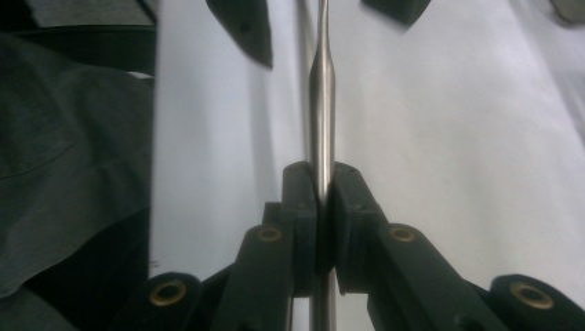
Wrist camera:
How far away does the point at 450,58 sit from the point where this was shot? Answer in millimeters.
173 mm.
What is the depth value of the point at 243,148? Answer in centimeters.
14.6 cm.
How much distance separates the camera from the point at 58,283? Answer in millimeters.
161 mm.
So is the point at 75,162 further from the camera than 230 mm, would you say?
No.
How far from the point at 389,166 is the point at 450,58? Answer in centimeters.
8.0 cm.
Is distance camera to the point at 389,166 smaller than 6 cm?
No.
